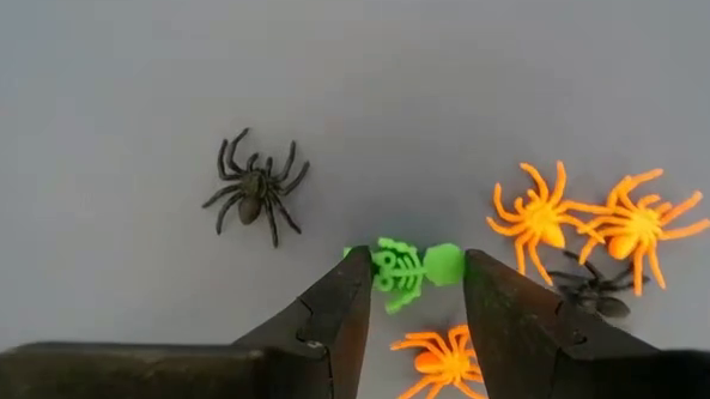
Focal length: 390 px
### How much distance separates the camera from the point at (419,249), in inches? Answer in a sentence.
The range from the camera to the point at (419,249) is 4.6 in.

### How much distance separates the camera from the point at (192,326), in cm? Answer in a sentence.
The estimated depth of the point at (192,326) from the camera is 12.5 cm.

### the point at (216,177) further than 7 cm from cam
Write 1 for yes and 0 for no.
1

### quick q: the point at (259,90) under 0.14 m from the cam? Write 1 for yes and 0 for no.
1

